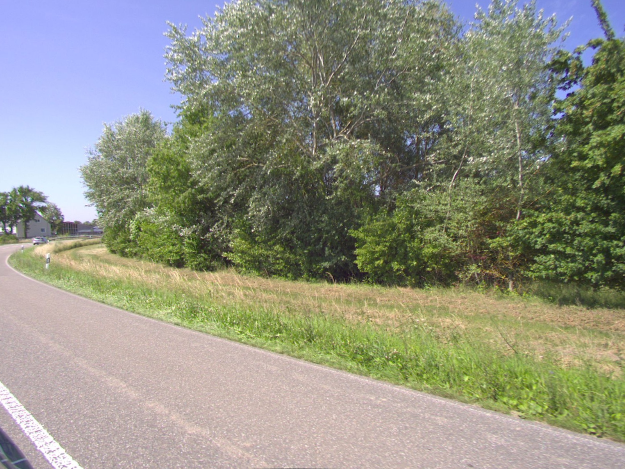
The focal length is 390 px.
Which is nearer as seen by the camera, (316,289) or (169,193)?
(316,289)

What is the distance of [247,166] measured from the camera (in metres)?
20.2

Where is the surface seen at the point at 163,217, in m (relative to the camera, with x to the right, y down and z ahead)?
(-11.35, -1.27, 29.10)

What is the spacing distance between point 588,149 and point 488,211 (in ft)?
12.0

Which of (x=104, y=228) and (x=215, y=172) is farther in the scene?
(x=104, y=228)

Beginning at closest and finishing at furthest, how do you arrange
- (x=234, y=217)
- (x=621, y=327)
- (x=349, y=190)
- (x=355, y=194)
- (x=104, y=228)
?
1. (x=621, y=327)
2. (x=349, y=190)
3. (x=355, y=194)
4. (x=234, y=217)
5. (x=104, y=228)

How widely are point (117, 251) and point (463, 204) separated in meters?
42.1

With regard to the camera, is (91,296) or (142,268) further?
(142,268)

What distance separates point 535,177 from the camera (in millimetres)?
13419

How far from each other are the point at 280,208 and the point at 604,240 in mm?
11622

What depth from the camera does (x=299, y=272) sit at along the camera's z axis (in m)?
18.2

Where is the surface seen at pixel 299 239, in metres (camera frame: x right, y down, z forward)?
(-0.63, 0.23, 17.85)

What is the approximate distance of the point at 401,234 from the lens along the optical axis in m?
14.6

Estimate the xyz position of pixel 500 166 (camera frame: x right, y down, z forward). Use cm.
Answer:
(658, -232, 1395)

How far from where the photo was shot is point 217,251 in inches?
912

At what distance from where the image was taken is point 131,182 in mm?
38379

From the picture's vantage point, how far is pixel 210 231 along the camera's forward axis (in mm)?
22907

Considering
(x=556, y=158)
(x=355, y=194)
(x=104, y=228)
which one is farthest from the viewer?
(x=104, y=228)

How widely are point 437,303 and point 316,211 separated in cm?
703

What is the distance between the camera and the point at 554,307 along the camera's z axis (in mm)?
11159

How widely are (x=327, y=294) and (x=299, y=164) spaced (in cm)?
566

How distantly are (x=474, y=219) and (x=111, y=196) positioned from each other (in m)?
31.0

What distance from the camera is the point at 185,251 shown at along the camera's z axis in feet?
77.5
